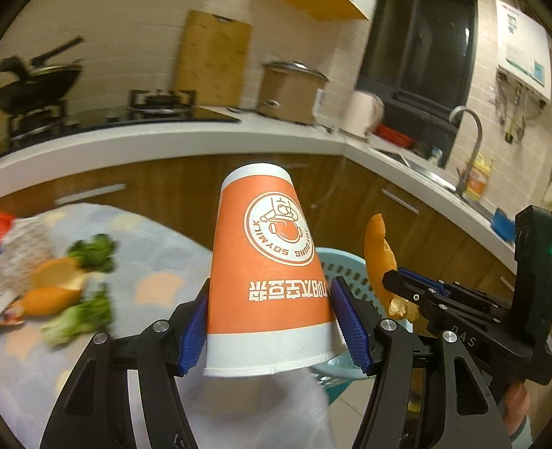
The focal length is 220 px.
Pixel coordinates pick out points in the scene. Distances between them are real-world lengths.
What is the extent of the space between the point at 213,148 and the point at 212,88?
58.8cm

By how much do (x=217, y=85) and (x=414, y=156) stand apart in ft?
3.434

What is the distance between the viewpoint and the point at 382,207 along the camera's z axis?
68.1 cm

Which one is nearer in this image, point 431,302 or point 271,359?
point 271,359

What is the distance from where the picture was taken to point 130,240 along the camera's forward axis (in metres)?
0.251

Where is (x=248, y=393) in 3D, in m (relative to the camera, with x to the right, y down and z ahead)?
(-0.024, 0.145, 0.150)

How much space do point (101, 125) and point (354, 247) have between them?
0.852 metres

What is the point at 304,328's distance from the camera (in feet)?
0.283

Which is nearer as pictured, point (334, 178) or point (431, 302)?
point (431, 302)

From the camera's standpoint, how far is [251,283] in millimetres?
93

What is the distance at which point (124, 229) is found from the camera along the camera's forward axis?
261 mm

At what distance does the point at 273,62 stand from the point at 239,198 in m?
0.822

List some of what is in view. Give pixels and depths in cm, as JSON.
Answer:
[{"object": "paper cup", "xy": [266, 269], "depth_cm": 9.7}]

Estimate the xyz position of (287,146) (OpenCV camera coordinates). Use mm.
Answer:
(30, -203, 553)

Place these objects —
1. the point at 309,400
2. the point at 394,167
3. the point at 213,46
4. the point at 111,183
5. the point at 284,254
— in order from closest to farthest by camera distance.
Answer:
1. the point at 284,254
2. the point at 309,400
3. the point at 111,183
4. the point at 394,167
5. the point at 213,46

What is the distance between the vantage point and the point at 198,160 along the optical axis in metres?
0.424

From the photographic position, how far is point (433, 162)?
37.05 inches

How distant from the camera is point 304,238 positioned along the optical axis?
0.118 m
